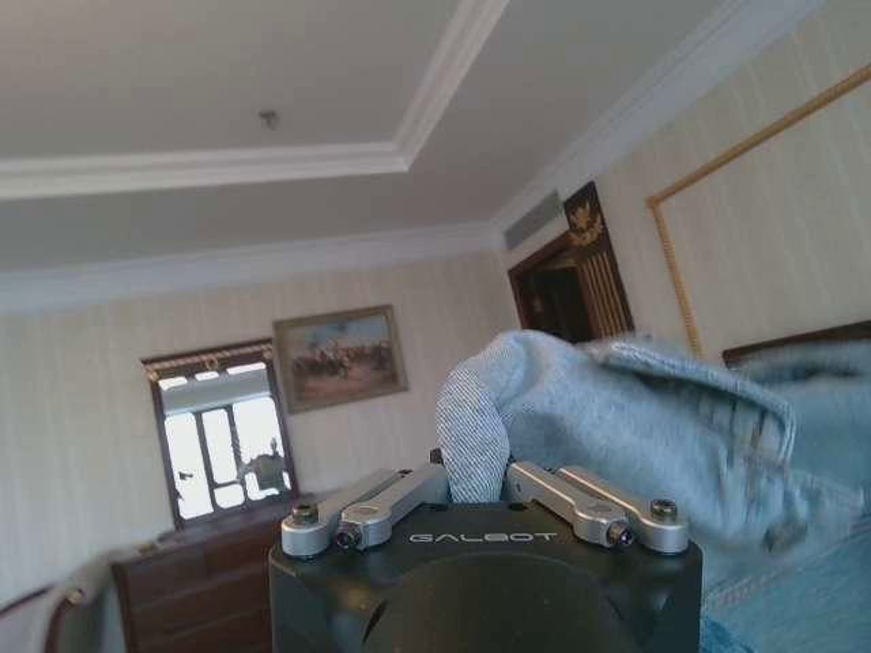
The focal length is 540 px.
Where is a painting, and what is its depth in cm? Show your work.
Pixel: (339, 357)
Opposite edges: (276, 369), (399, 347)
Apparent size = sqrt((399 - 276)^2 + (369 - 347)^2) = 125 px
True size: about 81.8 cm
Depth = focal length * true size / apparent size = 540 * 81.8 / 125 = 353.4 cm
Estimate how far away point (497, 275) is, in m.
4.062
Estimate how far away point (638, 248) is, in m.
2.775
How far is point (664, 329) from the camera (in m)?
2.702
